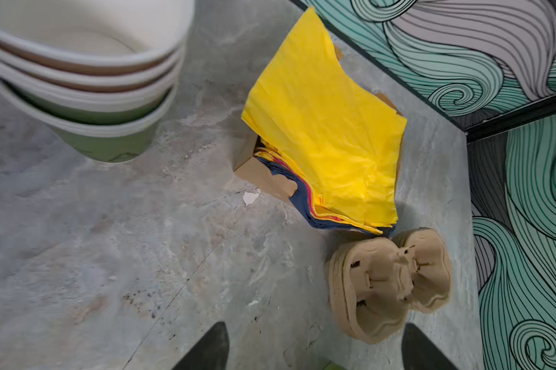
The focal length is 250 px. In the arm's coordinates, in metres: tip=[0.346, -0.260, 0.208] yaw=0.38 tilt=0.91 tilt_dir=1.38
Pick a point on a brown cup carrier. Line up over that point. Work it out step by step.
Brown cup carrier: pixel (387, 278)
Going straight down, the gripper lands at: (205, 288)
Error right in the picture ≈ 0.226 m
Error up in the picture ≈ 0.002 m
Picture right, in the arm's axes = (cos(yaw), sin(yaw)) = (cos(0.38), sin(0.38)) = (0.929, 0.371)
Picture up, in the arm's axes = (-sin(yaw), cos(yaw)) = (-0.371, 0.929)
Move = error right × picture right + error up × picture up = 0.226 × (0.929, 0.371) + 0.002 × (-0.371, 0.929) = (0.209, 0.086) m
Target = tip + move = (0.346, -0.260) + (0.209, 0.086) = (0.555, -0.174) m
Distance to move = √(0.209² + 0.086²) = 0.226 m
Lined up to begin with (within 0.02 m)? 0.226 ≥ 0.02, so no
